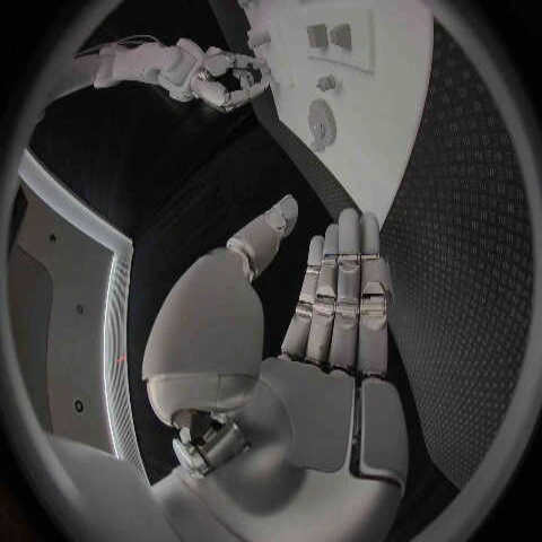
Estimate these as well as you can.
1. How far apart, point to point, are the spot at 311,115 and the spot at 378,189? [inches] No need to be exact. Say it as you would aloud.
Five inches.
2. Find the distance between the spot at 387,162 and the camera. [inches] No need to be exact. Say it as you would aloud.
Five inches.
3. What's the distance to the spot at 379,200 from the camera position? [inches] No need to be exact. Say it as you would aloud.
Six inches.
4. Guess how far the spot at 311,115 is from the lens. [inches] No need to be exact. Say it as you would aloud.
Seven inches.
5. Distance between the spot at 379,200 and the spot at 387,162 please
[inches] No need to be exact. Say it as you would aloud.
Two inches.
6. Camera distance of the spot at 388,171? [inches] No need to be exact. Say it as you would aloud.
Five inches.
